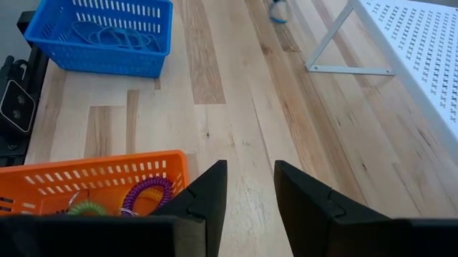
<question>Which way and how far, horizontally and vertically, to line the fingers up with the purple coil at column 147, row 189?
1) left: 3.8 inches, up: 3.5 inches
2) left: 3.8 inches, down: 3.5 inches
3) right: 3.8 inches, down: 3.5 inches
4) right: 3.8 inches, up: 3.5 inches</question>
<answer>2</answer>
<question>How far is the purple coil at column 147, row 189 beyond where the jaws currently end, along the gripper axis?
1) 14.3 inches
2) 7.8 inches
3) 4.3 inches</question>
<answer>3</answer>
